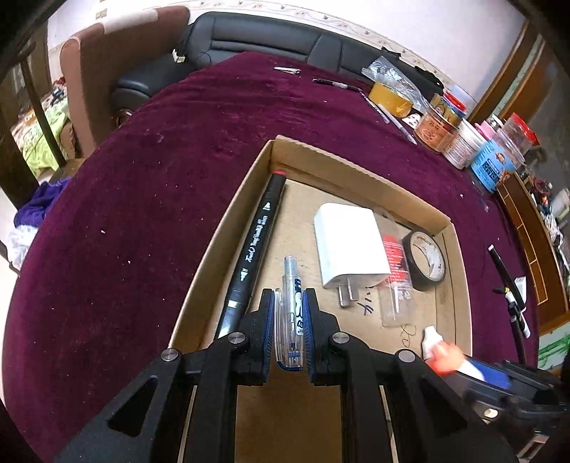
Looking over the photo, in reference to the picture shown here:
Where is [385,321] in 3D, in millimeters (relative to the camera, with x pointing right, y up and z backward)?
(73, -60, -143)

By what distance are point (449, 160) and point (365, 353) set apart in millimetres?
497

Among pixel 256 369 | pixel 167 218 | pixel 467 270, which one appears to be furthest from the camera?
pixel 467 270

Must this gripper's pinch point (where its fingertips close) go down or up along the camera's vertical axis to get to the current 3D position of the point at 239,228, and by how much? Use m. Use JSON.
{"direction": "up", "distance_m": 0.043}

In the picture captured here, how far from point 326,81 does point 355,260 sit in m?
0.423

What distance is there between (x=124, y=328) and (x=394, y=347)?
0.184 metres

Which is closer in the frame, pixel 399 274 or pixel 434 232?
pixel 399 274

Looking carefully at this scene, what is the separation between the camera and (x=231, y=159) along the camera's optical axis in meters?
0.187

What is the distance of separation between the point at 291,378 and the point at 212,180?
157 mm

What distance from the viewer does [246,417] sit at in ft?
0.305

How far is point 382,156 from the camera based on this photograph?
26.6 cm

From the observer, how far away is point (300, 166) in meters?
0.176

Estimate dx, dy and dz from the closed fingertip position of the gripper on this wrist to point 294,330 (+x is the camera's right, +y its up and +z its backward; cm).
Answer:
(0.4, -1.1, 2.4)

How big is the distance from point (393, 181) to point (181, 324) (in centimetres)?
26.3

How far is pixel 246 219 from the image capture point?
0.484 feet

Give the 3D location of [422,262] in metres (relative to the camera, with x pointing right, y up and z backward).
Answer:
(0.129, -0.020, -0.178)

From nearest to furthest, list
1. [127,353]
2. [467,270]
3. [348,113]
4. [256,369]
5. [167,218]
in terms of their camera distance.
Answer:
[256,369], [127,353], [167,218], [467,270], [348,113]

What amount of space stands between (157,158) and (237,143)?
0.080 metres

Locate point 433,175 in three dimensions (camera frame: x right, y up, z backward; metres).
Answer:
(0.246, 0.110, -0.294)

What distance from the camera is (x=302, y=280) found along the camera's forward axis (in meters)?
0.146

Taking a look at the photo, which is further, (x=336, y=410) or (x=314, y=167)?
(x=314, y=167)

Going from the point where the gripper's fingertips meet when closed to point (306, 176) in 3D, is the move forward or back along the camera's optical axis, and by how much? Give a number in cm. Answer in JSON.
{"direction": "forward", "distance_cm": 5.3}

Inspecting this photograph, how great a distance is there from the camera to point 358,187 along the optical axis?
0.180m

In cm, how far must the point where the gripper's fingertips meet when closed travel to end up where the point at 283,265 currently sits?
2.5

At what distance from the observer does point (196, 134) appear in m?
0.190

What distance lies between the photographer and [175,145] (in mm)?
176

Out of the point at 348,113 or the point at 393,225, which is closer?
the point at 393,225
